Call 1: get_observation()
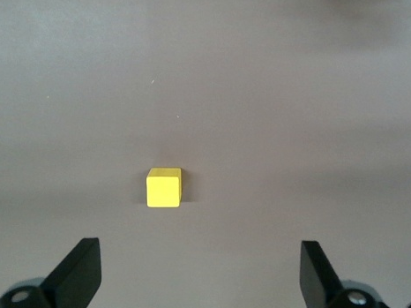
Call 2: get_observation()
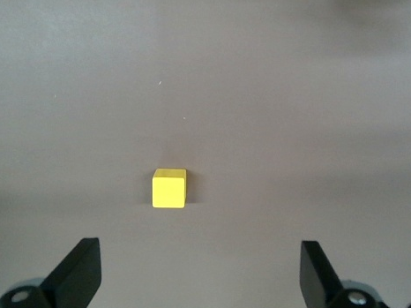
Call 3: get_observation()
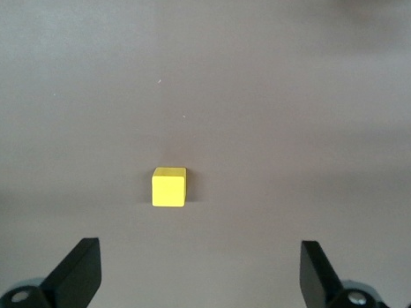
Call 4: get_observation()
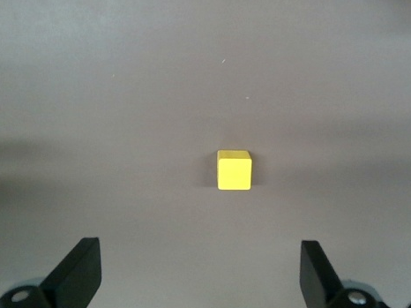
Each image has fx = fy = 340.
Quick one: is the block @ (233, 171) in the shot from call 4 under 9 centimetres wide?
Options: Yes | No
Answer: Yes
